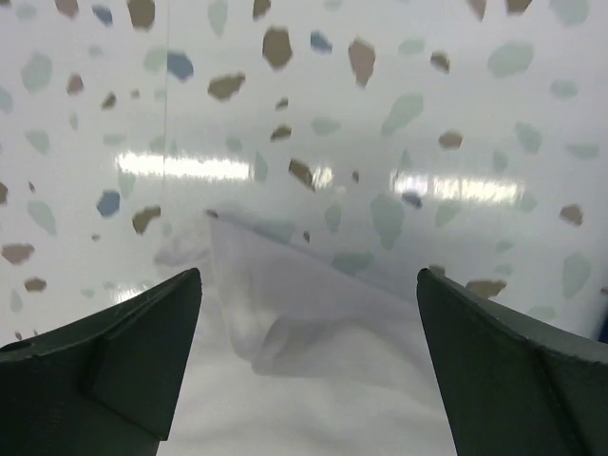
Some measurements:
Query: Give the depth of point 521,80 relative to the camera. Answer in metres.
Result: 0.165m.
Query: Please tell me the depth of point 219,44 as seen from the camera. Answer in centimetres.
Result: 17.9cm.
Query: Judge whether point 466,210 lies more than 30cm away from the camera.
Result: Nope.
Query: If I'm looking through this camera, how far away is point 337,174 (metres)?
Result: 0.181m.
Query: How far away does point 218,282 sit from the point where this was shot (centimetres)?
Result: 19.7cm.
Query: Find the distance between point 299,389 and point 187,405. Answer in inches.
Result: 2.6in.
